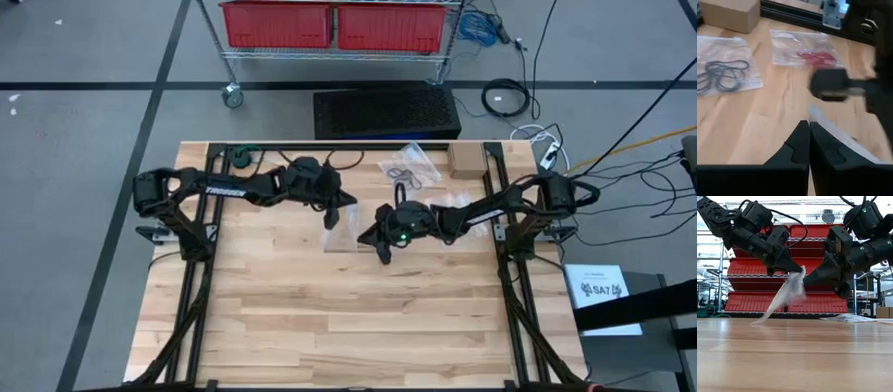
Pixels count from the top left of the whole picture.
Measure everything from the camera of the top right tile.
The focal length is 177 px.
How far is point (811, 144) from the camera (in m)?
0.082
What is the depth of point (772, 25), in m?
0.465
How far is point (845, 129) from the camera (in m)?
0.290
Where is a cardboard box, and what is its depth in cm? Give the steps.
Position in the image: (730, 12)
Endpoints: (702, 16), (759, 16)
Size in the image = 759 - 702 = 57 px
Actual size ~ 13.5 cm
Distance = focal length * actual size / size in the image = 177 * 13.5 / 57 = 41.9 cm
